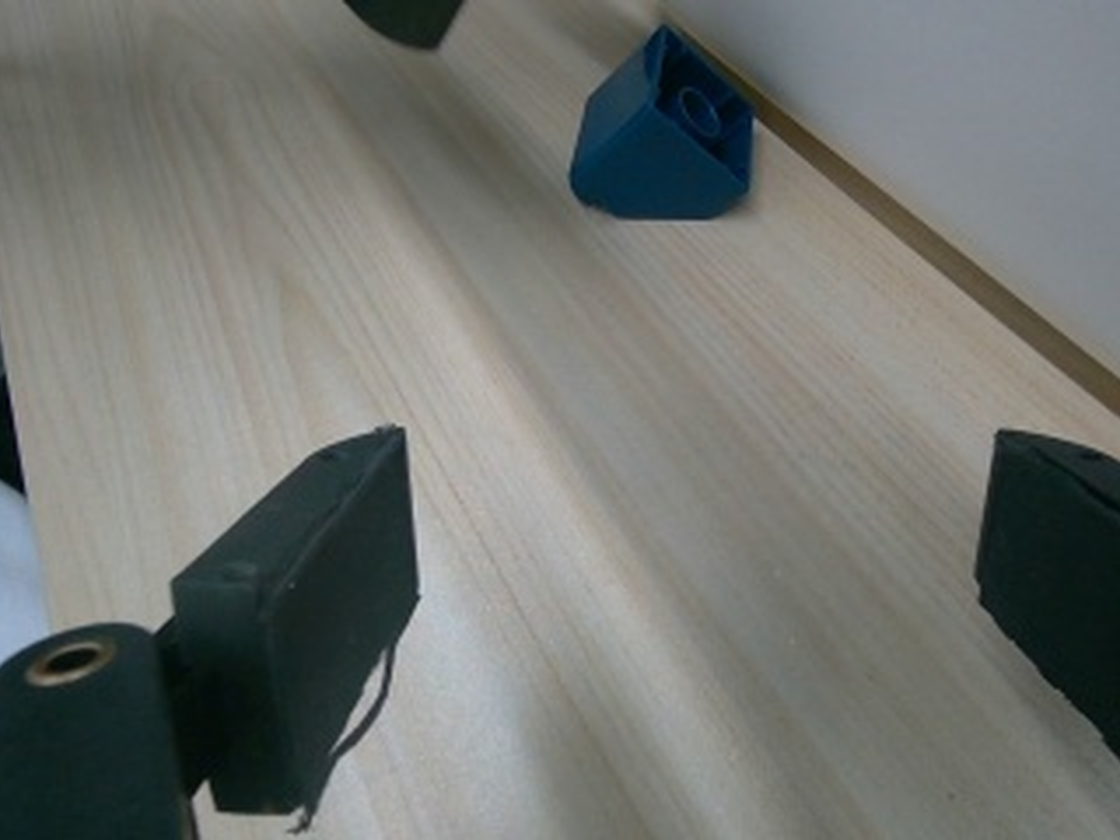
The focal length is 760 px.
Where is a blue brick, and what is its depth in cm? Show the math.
Position in the image: (663, 148)
Edges: (602, 211), (728, 84)
Size in pixels = sqrt((728 - 602)^2 + (211 - 84)^2) = 179 px
True size ≈ 4.3 cm
Depth = focal length * true size / size in pixels = 760 * 4.3 / 179 = 18.3 cm
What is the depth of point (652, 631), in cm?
13.2
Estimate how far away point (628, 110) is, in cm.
17.1
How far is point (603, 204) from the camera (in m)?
0.188
